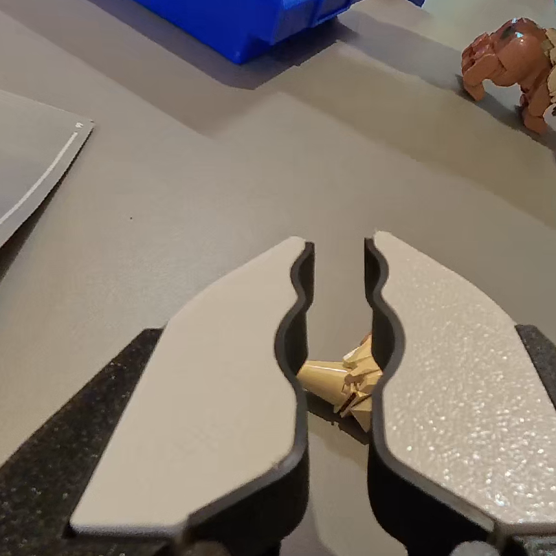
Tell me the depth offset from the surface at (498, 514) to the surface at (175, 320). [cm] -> 4.0 centimeters
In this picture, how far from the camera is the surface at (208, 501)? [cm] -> 6.7 centimeters
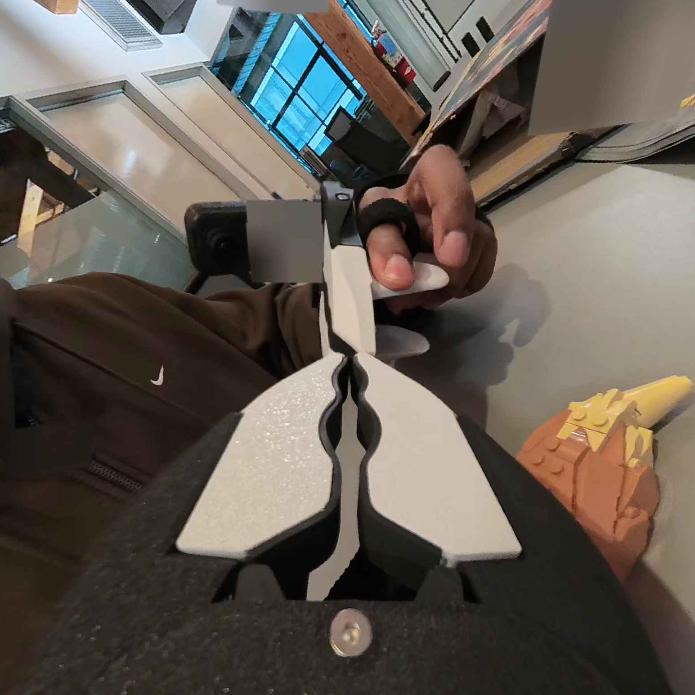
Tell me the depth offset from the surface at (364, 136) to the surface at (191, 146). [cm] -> 73.9 centimeters
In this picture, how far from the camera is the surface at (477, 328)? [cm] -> 26.9 centimeters
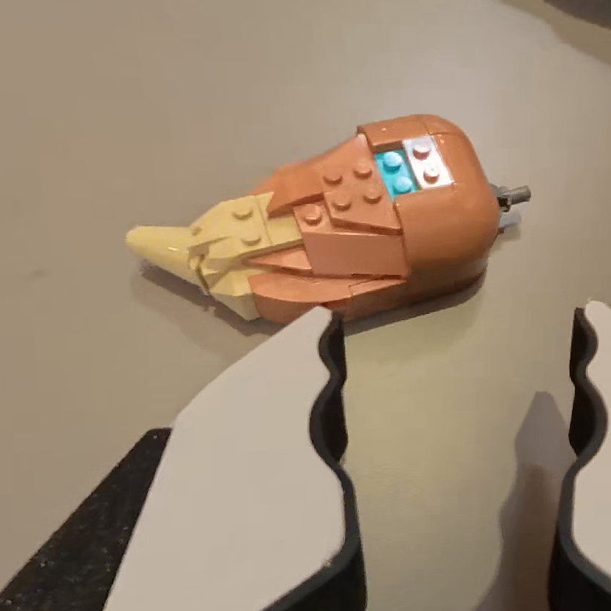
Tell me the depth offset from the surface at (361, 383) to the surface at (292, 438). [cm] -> -7.7 centimeters
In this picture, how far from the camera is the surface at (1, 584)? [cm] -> 15.6 centimeters
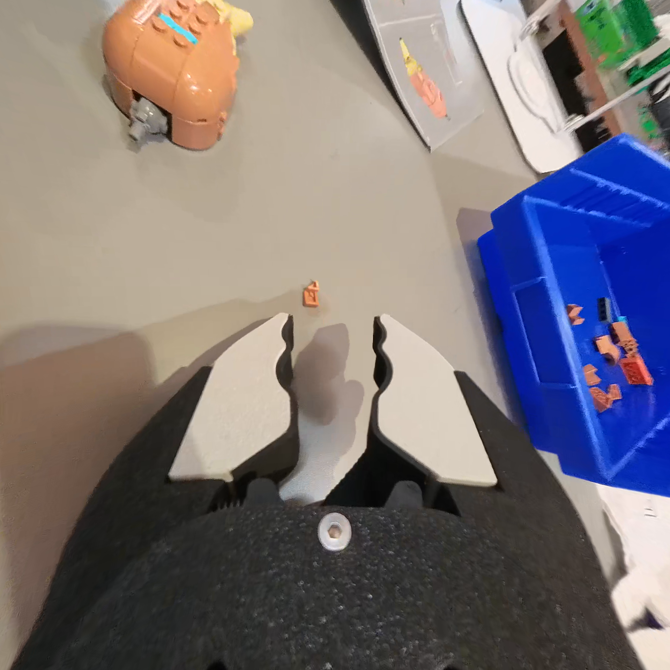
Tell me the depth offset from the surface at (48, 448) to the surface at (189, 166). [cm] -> 4.3 centimeters
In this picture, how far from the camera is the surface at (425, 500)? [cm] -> 6.6 centimeters
